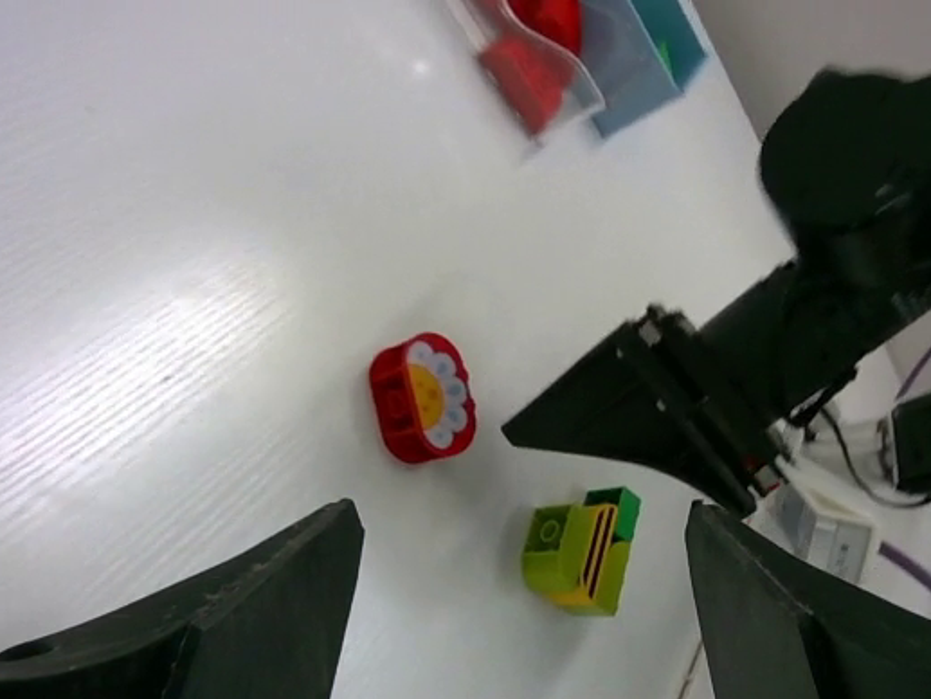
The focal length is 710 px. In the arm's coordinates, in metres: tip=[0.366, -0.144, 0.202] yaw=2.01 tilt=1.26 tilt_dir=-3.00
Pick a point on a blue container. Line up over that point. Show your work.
Blue container: at (643, 54)
Where the gripper would land: (209, 578)
Offset right in the image ≈ 0.222 m
Offset up in the image ≈ 0.364 m
Image right, in the arm's axes = (cos(yaw), sin(yaw)) = (cos(2.01), sin(2.01)) = (-0.425, 0.905)
Image up, in the arm's axes = (-sin(yaw), cos(yaw)) = (-0.905, -0.425)
Move = offset right · image right + offset up · image up = 0.222 · (-0.425, 0.905) + 0.364 · (-0.905, -0.425) = (-0.424, 0.046) m
New position = tip + move = (0.366, -0.144) + (-0.424, 0.046) = (-0.058, -0.098) m
Length of the move = √((-0.424)² + 0.046²) = 0.426 m
Lined up before the move (within 0.02 m)? 0.426 ≥ 0.02, so no
